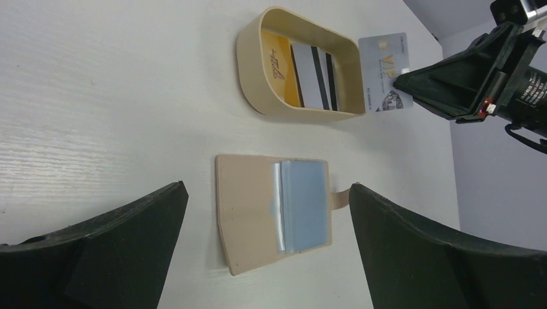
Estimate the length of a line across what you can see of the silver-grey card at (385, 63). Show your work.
Physical size: about 8.5 cm
Edge pixels: (382, 35), (390, 110)
Size in pixels = sqrt((390 - 382)^2 + (110 - 35)^2) = 75 px
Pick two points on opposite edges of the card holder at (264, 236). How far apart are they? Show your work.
Physical size: about 10.4 cm
Edge pixels: (281, 158), (284, 258)
Size in pixels = sqrt((284 - 281)^2 + (258 - 158)^2) = 100 px
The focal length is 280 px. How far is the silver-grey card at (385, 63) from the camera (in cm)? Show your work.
Depth = focal length * physical size / size in pixels = 280 * 8.5 / 75 = 31.7 cm
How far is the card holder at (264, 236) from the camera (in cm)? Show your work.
Depth = focal length * physical size / size in pixels = 280 * 10.4 / 100 = 29.1 cm
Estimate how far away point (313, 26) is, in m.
0.310
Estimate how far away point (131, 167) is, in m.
0.200
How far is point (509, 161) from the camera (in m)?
0.689
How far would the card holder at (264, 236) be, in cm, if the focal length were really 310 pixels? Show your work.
Depth = focal length * physical size / size in pixels = 310 * 10.4 / 100 = 32.2 cm
